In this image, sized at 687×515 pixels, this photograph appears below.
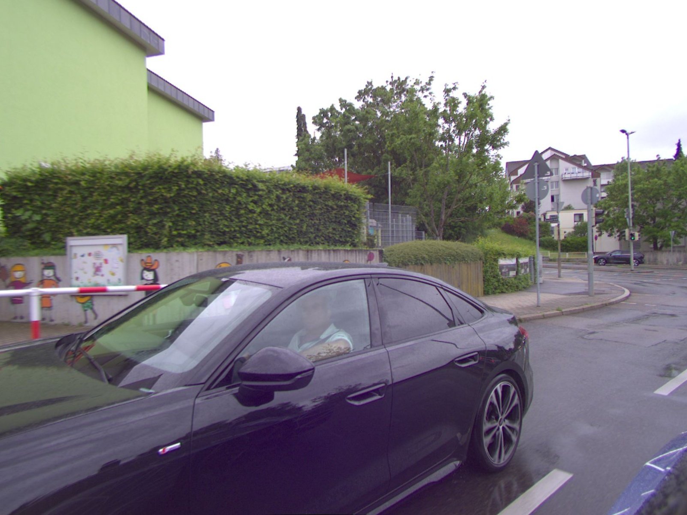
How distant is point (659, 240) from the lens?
162 feet

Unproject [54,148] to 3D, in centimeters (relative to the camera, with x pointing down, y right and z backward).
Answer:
(-361, -992, -1397)

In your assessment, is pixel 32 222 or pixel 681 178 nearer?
pixel 32 222

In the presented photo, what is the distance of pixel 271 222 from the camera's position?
9745mm

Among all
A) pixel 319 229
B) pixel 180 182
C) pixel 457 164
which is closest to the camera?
pixel 180 182

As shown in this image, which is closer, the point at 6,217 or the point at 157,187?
the point at 157,187

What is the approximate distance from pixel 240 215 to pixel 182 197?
53.0 inches

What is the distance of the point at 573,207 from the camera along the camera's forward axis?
249ft

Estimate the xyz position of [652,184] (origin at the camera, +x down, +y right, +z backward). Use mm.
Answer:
(-7179, 31259, -45346)

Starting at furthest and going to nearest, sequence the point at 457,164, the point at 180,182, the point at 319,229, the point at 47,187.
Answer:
the point at 457,164 > the point at 319,229 > the point at 47,187 > the point at 180,182

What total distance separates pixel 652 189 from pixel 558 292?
3921cm

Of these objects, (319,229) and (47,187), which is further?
(319,229)

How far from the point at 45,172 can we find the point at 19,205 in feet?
4.32

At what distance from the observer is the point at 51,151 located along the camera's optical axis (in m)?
13.9

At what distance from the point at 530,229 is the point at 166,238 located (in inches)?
2985

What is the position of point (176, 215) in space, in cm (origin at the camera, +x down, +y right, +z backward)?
(-80, -329, -819)

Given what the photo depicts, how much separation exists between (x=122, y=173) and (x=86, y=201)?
1054mm

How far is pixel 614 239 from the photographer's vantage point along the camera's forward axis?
59045 mm

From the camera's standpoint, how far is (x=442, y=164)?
28409 millimetres

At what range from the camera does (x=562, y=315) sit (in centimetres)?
1055

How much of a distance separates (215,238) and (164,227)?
1.06 meters

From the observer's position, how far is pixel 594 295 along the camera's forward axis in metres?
14.0

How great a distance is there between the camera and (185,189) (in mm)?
8139
